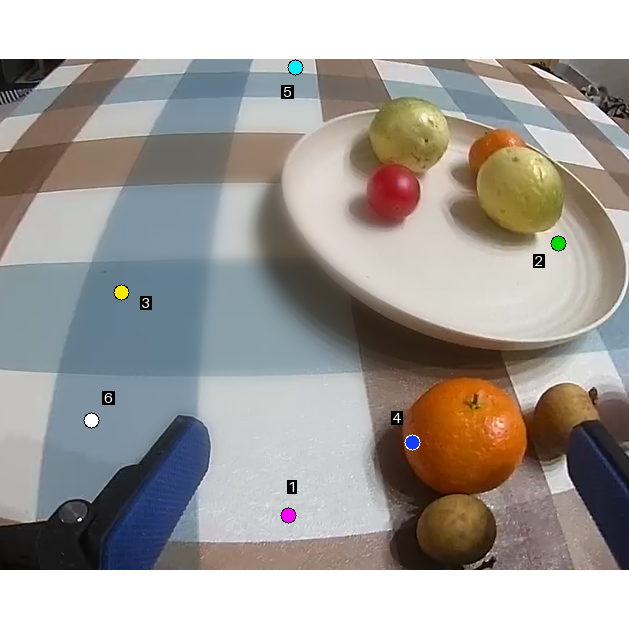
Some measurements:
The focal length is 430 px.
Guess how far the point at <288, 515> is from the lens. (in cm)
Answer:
The point at <288, 515> sits about 13.7 centimeters away.
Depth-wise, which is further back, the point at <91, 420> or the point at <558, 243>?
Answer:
The more distant is the point at <558, 243>.
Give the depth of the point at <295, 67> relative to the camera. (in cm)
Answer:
38.4 centimeters from the camera.
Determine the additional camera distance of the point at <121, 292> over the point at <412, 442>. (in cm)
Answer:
Depth difference is 5.7 centimeters.
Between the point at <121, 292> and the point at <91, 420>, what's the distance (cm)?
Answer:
It's about 6.5 centimeters.
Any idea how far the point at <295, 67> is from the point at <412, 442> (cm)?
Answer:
It's about 38.6 centimeters.
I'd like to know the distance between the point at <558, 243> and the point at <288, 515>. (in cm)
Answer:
Around 21.6 centimeters.
